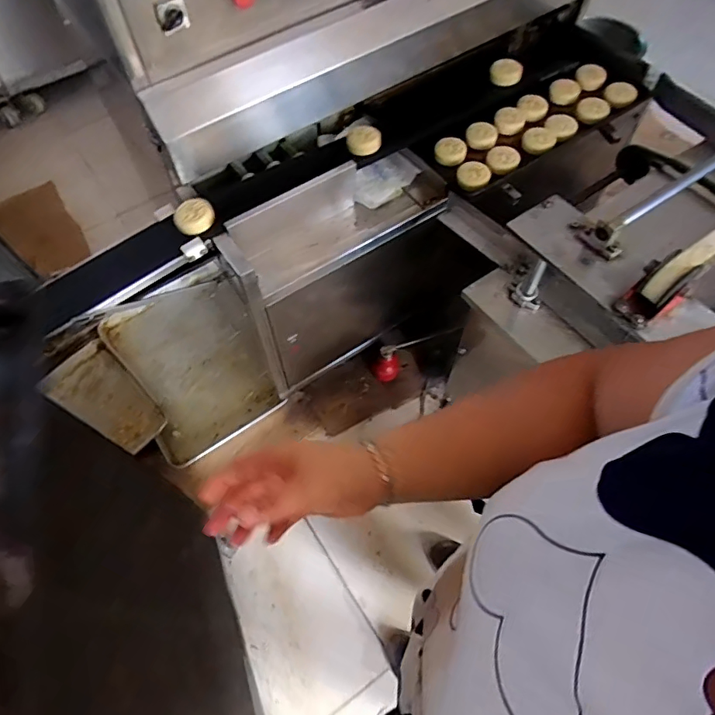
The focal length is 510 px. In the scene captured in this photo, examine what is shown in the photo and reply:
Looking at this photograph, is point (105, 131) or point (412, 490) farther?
point (105, 131)

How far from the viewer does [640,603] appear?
0.244 m

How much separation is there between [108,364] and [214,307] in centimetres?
40.9

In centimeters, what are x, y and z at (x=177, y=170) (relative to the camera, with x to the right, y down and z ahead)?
(-34.2, -35.4, 93.7)

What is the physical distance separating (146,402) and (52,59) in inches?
66.60

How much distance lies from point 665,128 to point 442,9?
156.5 centimetres

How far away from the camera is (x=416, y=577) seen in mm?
1336

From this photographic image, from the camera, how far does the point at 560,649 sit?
26.5 cm

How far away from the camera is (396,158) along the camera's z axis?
120.3 cm

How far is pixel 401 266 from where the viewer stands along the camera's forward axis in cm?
159.0

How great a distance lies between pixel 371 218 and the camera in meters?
1.136

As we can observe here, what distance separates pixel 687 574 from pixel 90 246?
6.896 ft

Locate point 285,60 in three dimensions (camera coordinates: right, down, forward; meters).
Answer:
(-0.152, -0.625, 1.046)

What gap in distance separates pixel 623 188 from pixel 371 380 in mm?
856

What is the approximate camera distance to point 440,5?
118.7 cm

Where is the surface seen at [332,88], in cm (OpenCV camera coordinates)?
(-6.4, -67.0, 124.5)

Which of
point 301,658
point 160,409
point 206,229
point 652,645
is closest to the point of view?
point 652,645

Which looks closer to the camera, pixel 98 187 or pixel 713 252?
pixel 713 252

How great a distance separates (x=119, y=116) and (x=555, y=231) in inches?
49.78

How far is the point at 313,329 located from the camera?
1593 millimetres

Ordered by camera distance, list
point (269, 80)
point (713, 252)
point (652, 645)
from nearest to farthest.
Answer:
point (652, 645) → point (713, 252) → point (269, 80)

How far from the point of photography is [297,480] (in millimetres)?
418

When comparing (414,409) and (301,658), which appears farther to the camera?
(414,409)
